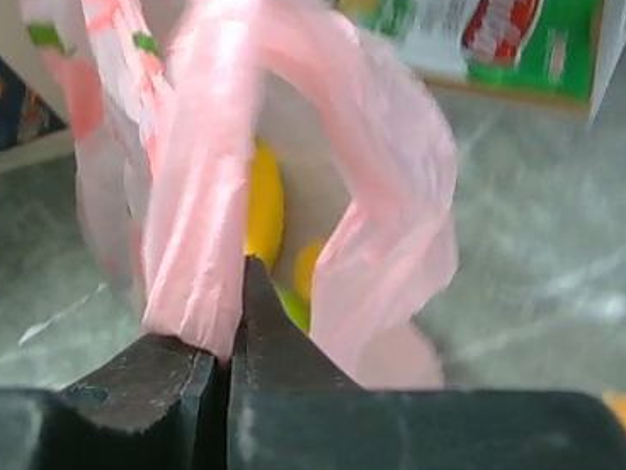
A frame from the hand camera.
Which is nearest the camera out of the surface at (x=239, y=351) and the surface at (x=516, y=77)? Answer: surface at (x=239, y=351)
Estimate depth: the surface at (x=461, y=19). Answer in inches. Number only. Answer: 22.2
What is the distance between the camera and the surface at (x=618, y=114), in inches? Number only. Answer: 20.7
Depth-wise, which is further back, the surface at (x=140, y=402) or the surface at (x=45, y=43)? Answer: surface at (x=45, y=43)
